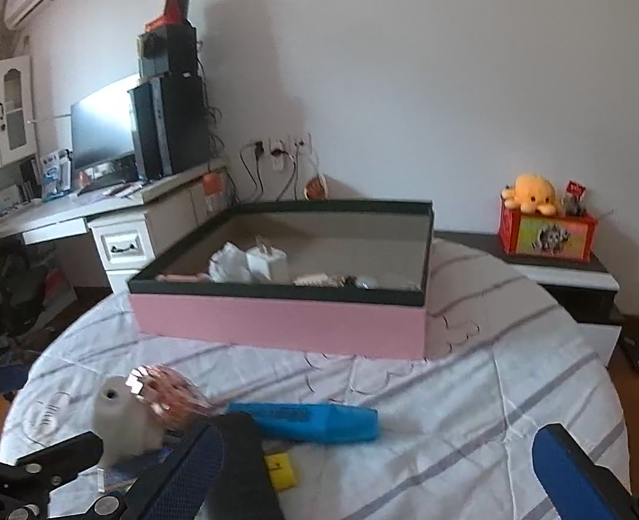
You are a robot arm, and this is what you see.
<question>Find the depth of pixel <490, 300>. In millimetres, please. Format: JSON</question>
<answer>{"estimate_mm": 324}</answer>
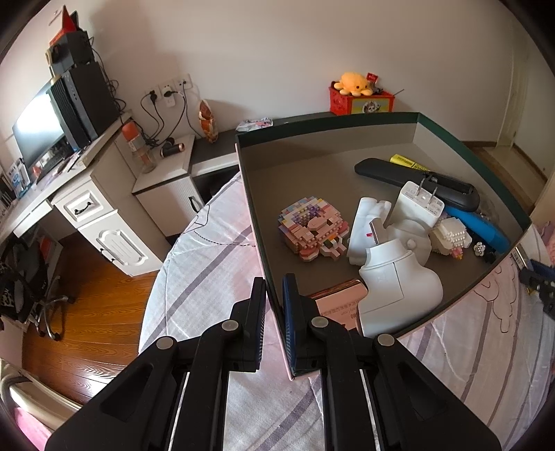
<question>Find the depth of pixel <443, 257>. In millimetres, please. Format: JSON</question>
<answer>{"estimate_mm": 147}</answer>
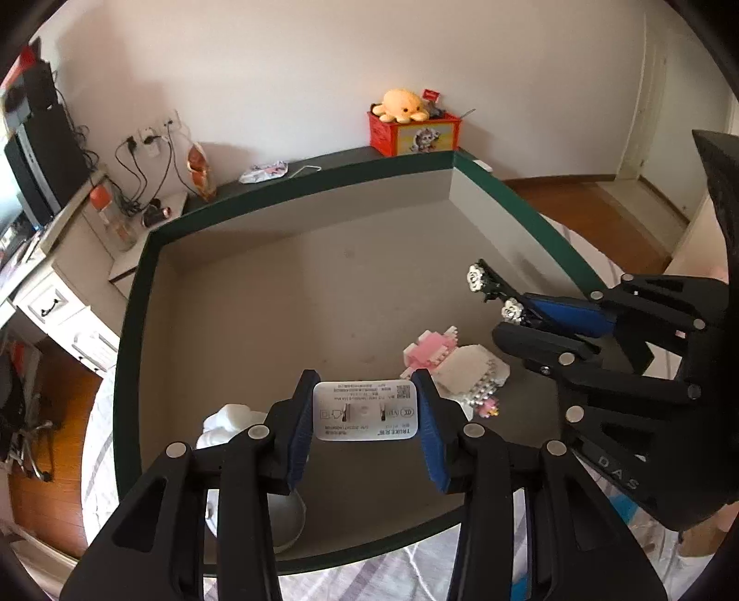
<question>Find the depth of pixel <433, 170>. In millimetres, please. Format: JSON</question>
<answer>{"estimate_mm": 232}</answer>
